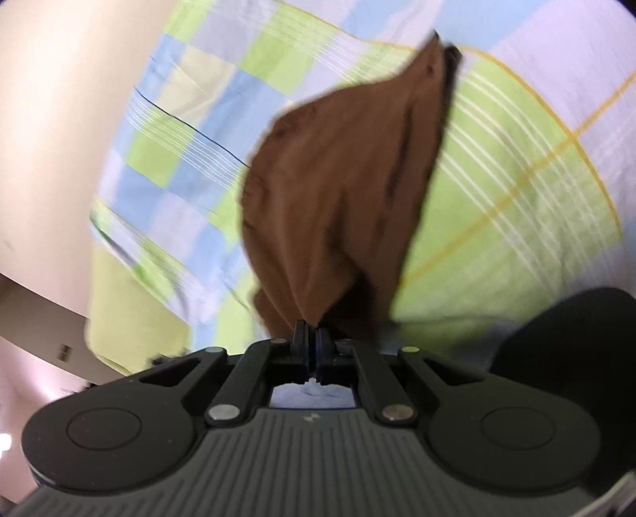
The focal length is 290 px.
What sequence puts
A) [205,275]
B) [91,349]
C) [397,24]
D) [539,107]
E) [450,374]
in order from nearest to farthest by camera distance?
[450,374] → [539,107] → [397,24] → [205,275] → [91,349]

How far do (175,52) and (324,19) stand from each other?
353 millimetres

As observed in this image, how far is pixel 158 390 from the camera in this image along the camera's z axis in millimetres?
61

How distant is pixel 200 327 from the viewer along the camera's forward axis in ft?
1.83

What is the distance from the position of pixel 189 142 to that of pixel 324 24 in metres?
0.39

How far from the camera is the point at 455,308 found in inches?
6.12

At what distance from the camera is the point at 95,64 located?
646mm

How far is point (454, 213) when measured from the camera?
0.470ft

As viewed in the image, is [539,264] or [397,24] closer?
[539,264]

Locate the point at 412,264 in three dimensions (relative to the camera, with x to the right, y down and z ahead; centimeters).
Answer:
(5.8, 0.5, 16.3)

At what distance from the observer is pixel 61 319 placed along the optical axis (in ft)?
6.41

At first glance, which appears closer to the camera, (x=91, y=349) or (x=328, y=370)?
(x=328, y=370)

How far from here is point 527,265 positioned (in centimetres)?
12.9

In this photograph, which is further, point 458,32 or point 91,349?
point 91,349

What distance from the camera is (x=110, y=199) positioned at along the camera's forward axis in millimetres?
706

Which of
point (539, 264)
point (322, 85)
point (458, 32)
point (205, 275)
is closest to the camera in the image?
point (539, 264)

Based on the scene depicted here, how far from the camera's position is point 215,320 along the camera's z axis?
497 millimetres

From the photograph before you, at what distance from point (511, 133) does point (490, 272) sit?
0.07 meters

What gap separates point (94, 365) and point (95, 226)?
196.3 centimetres

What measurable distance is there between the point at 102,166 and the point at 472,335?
1189mm

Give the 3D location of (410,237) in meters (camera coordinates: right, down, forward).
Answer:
(0.056, -0.011, 0.162)

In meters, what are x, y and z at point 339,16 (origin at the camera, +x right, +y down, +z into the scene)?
(0.052, -0.432, 0.407)

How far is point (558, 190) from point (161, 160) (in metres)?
0.75
